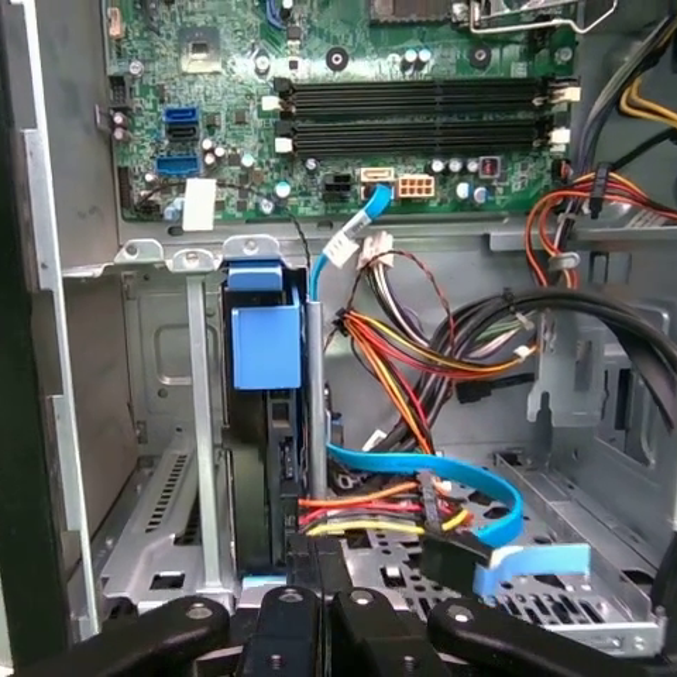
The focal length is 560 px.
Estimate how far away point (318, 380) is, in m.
0.187
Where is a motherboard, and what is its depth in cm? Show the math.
Position in the image: (301, 102)
Endpoints: (110, 110), (567, 110)
Apparent size = 567 - 110 = 457 px
True size ~ 23.6 cm
Depth = focal length * true size / apparent size = 560 * 23.6 / 457 = 28.9 cm
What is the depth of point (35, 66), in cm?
15.1
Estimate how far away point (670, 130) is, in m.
0.304
